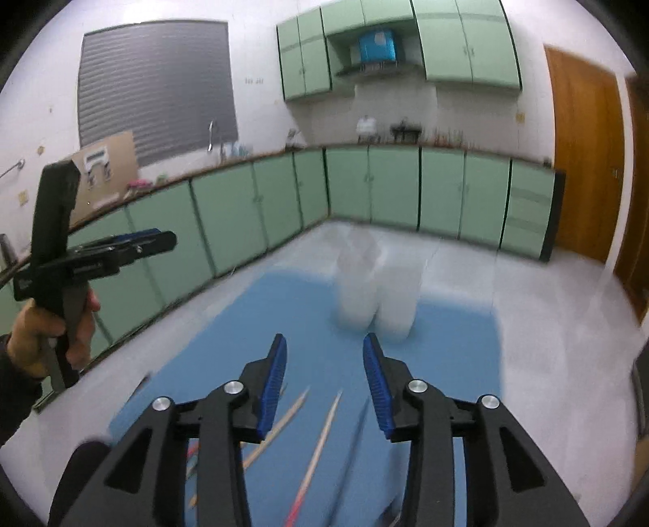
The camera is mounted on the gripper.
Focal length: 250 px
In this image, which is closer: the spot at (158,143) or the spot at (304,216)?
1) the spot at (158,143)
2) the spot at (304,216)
1
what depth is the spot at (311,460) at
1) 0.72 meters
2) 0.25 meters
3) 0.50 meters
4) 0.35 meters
2
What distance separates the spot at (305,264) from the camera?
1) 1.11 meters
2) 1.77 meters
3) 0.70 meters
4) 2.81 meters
2
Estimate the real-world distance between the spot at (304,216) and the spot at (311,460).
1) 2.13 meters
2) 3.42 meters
1
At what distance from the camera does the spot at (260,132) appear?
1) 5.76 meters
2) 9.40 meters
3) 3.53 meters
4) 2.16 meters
4
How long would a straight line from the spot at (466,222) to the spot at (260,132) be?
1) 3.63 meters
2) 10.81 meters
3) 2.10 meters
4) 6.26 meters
3
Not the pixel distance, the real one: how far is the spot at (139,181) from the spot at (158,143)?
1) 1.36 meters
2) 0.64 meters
2
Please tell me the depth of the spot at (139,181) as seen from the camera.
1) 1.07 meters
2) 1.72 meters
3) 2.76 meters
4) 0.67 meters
1
